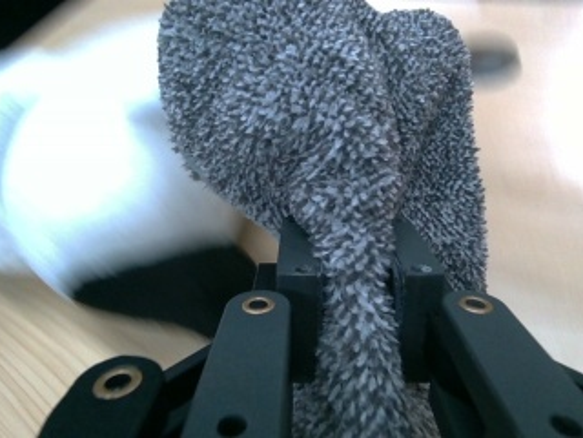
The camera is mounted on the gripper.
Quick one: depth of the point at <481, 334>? 6.1 cm
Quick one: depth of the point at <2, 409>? 22.7 cm
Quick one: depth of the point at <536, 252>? 18.6 cm
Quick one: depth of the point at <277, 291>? 7.7 cm
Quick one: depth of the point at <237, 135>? 9.1 cm
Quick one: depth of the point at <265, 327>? 6.5 cm
